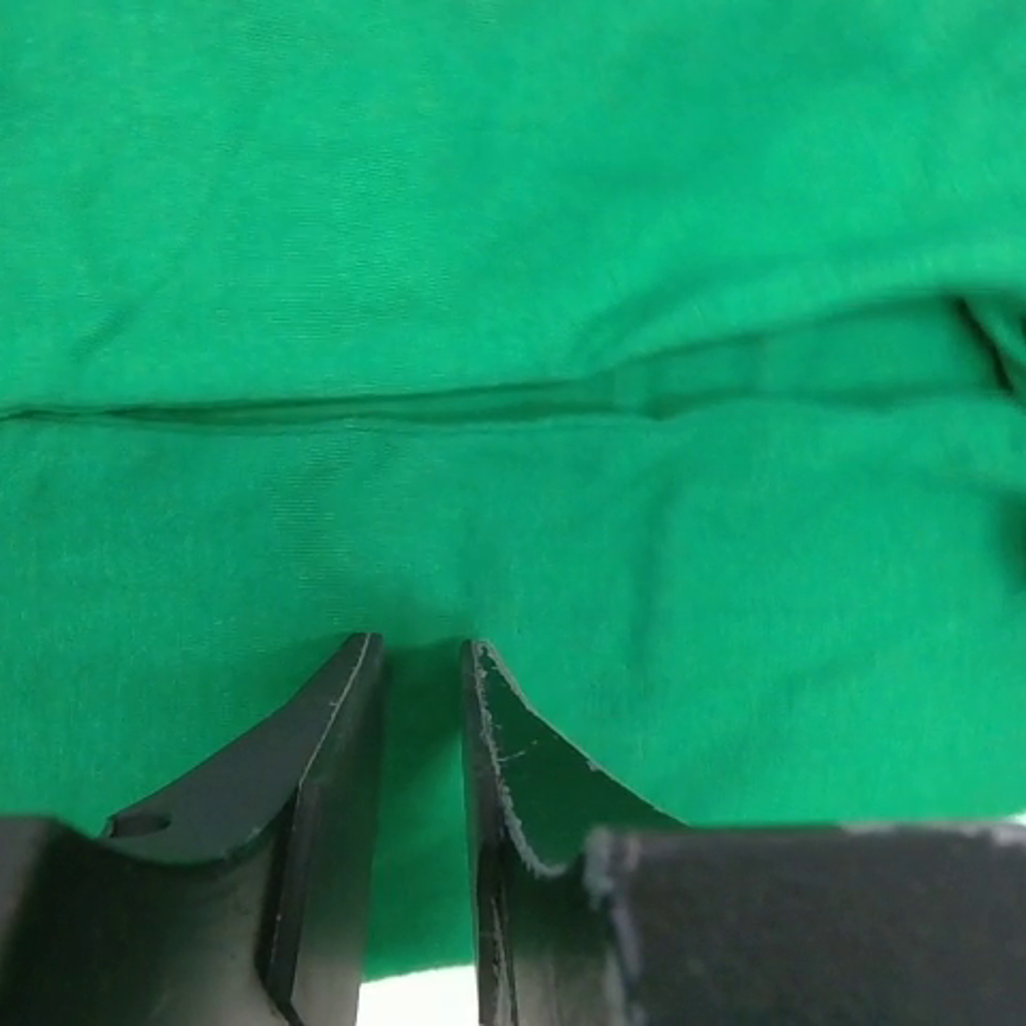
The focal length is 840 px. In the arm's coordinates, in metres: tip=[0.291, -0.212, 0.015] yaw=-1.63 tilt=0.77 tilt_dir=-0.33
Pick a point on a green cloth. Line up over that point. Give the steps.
Green cloth: at (674, 347)
Where the gripper would land: (419, 656)
Offset right in the picture ≈ 0.047 m
Offset up in the picture ≈ 0.056 m
Picture right, in the arm's axes = (cos(yaw), sin(yaw)) = (cos(-1.63), sin(-1.63)) = (-0.059, -0.998)
Picture up, in the arm's axes = (-sin(yaw), cos(yaw)) = (0.998, -0.059)
Move = offset right × picture right + offset up × picture up = 0.047 × (-0.059, -0.998) + 0.056 × (0.998, -0.059) = (0.053, -0.050) m
New position = tip + move = (0.291, -0.212) + (0.053, -0.050) = (0.344, -0.262) m
Length of the move = √(0.053² + (-0.050)²) = 0.073 m
Already lined up (within 0.02 m)? 0.073 ≥ 0.02, so no
